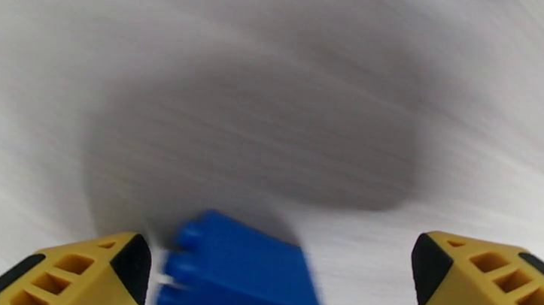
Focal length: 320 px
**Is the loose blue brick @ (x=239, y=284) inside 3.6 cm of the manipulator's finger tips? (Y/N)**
Y

